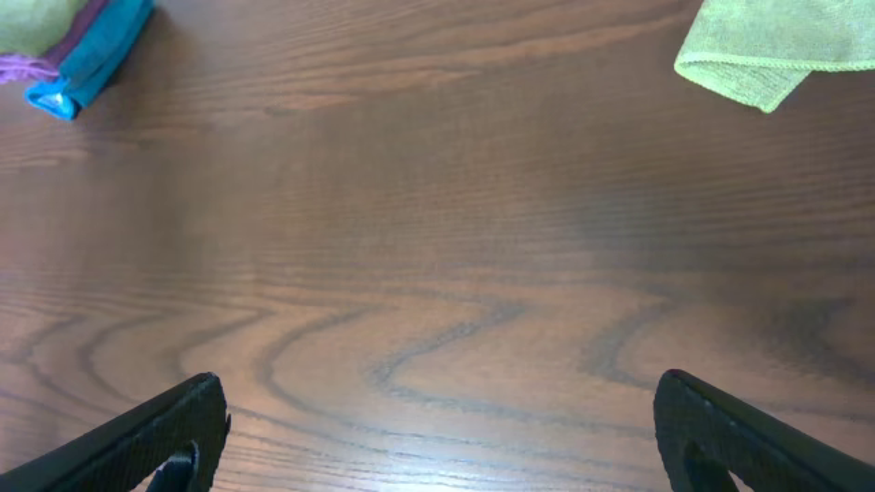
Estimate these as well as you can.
What is the Euclidean distance from the gripper fingertips to the green cloth at (760, 41), in metres? A rough figure will do. -> around 0.30m
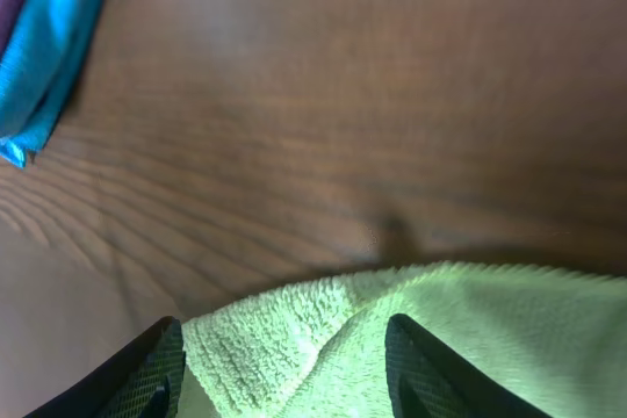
What is the Euclidean distance from the gripper fingertips to the cloth at (547, 326), in metres? A rough figure will do. -> around 0.07m
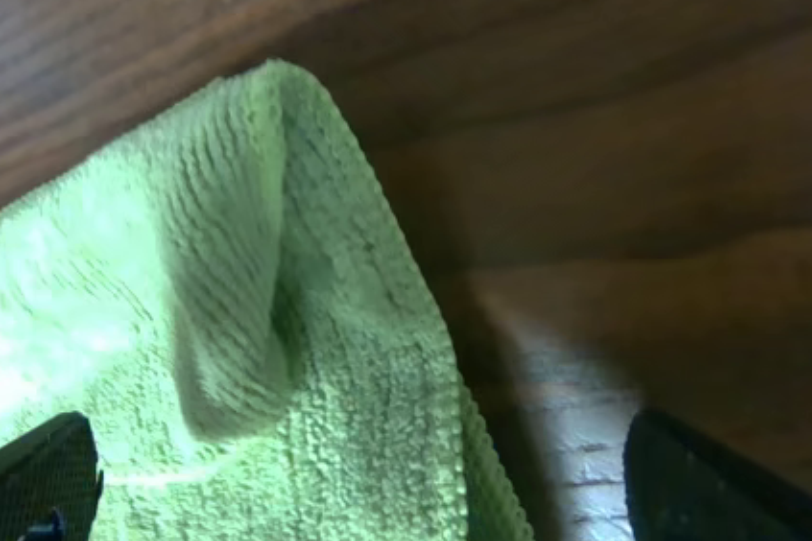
What is the Euclidean distance from the gripper fingertips to the green cloth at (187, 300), in metres? A rough figure will do. -> around 0.04m
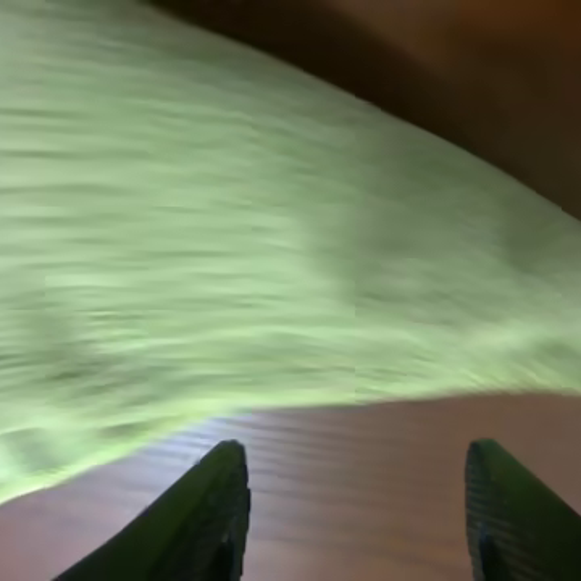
What is the Euclidean distance from the gripper fingertips to the green cloth at (163, 244), in metres? A rough figure will do. -> around 0.09m
